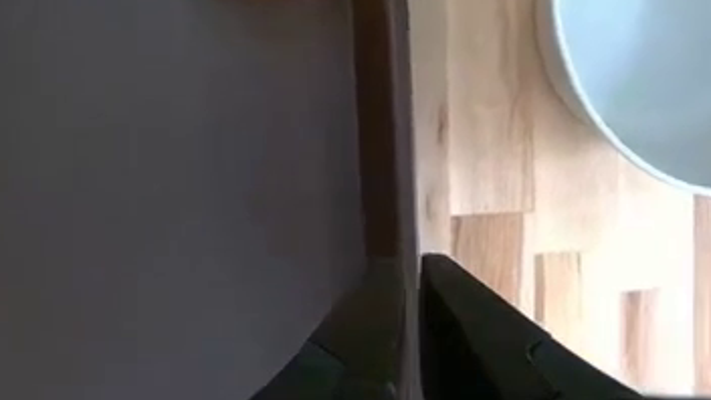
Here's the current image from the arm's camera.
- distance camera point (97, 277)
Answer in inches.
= 11.4
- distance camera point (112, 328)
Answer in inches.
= 11.5
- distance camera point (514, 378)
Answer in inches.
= 2.6
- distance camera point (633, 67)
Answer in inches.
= 13.1
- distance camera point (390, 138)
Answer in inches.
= 11.5
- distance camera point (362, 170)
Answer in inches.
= 12.0
